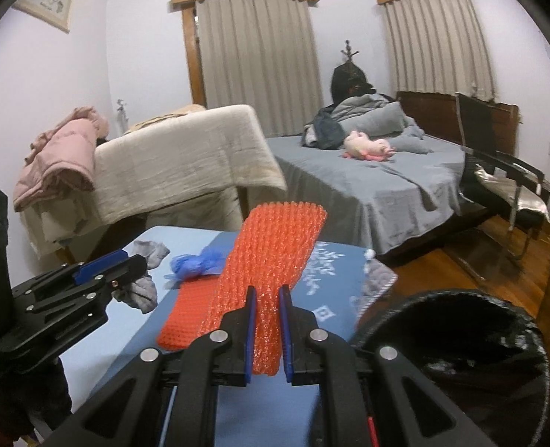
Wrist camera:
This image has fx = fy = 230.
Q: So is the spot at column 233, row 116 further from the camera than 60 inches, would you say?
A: no
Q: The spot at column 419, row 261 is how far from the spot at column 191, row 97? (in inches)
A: about 105.3 inches
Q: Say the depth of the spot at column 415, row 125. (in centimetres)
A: about 151.2 centimetres
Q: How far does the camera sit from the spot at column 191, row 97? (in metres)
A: about 2.214 metres
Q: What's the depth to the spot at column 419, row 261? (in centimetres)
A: about 104.9 centimetres
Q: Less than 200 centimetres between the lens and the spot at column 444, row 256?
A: yes
